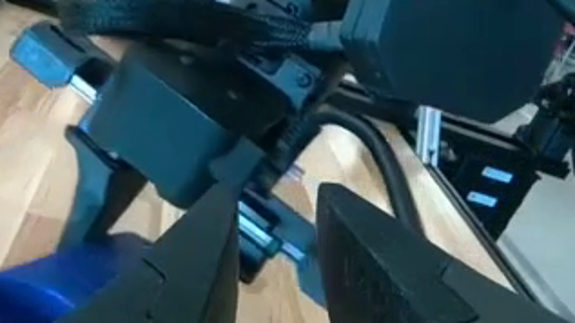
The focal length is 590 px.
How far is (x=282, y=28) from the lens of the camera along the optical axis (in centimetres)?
21.4

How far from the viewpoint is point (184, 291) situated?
6.7 cm

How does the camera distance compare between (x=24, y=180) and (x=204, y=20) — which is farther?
(x=24, y=180)

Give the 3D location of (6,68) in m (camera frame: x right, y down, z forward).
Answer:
(-0.265, -0.087, 0.524)

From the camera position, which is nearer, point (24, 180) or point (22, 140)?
point (24, 180)

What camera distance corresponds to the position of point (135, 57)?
0.183 m

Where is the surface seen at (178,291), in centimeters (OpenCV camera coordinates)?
(-1.2, 1.5, 6.7)

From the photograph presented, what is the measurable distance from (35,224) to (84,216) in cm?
13.6

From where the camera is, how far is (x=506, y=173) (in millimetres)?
872

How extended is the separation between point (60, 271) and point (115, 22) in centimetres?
9.1

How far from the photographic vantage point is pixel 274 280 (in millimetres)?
410

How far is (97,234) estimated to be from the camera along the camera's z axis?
0.833 ft

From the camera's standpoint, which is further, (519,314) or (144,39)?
(144,39)

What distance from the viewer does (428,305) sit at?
0.219ft

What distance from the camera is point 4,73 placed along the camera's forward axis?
512mm

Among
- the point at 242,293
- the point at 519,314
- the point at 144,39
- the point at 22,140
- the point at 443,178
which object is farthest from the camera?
the point at 443,178

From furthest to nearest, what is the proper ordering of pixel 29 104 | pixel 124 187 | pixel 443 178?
1. pixel 443 178
2. pixel 29 104
3. pixel 124 187

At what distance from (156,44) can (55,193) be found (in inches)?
9.31

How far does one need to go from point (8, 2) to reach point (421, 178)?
1.755 ft

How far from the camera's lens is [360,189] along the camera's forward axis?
600mm

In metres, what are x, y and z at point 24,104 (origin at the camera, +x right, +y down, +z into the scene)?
(-0.225, -0.048, 0.481)

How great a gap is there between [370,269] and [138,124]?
11.8cm
